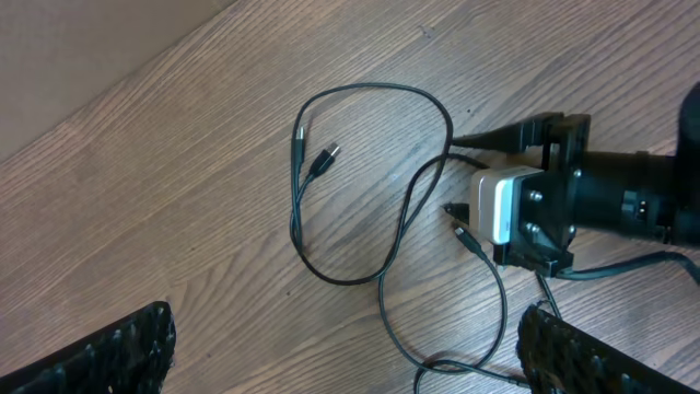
Only counting the approach direction, the small plug at [324, 160] is forward of the fingertip plane by 11.2 in.
